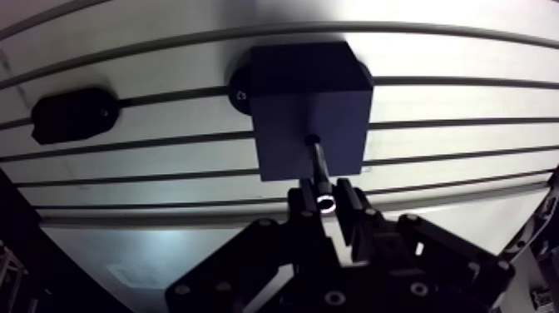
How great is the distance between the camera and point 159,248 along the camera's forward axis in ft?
1.38

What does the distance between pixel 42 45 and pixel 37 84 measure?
0.151ft

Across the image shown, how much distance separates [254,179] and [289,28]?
16.7 cm

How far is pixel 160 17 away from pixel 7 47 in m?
0.16

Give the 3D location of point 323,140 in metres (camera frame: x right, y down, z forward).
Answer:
(0.036, -0.013, 0.207)

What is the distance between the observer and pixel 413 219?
12.8 centimetres

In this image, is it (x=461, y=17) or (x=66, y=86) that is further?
(x=66, y=86)

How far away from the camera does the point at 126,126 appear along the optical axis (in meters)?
0.28

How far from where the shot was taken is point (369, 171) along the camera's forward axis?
332 mm

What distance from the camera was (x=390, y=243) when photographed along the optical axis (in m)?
0.11

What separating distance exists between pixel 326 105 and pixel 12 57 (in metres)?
0.28

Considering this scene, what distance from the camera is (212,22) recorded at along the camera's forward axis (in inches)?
8.54

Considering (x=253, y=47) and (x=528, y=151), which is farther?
(x=528, y=151)

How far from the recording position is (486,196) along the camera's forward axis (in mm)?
365

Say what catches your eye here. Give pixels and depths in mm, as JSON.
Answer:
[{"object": "dark block", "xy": [309, 91], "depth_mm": 184}, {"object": "black oval holder", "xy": [71, 113], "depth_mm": 249}, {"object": "slotted table", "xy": [466, 100], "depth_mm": 265}]

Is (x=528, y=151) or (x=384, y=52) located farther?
(x=528, y=151)

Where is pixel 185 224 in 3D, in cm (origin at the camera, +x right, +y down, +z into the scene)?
(-10.3, 8.0, 38.5)

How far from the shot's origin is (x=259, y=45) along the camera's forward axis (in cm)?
23.3
